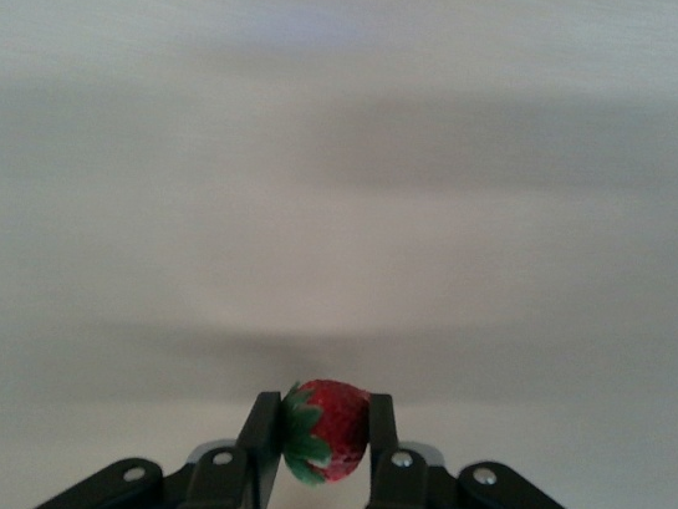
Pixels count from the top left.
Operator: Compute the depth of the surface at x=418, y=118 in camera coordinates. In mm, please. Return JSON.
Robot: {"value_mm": 162}
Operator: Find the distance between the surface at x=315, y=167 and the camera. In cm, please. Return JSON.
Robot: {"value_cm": 16.8}
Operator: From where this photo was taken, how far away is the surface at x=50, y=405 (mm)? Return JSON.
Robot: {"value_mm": 205}
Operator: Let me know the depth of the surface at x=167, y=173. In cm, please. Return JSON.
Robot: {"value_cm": 16.9}
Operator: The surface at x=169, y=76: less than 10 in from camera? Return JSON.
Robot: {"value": true}
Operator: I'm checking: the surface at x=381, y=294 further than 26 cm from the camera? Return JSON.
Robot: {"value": false}
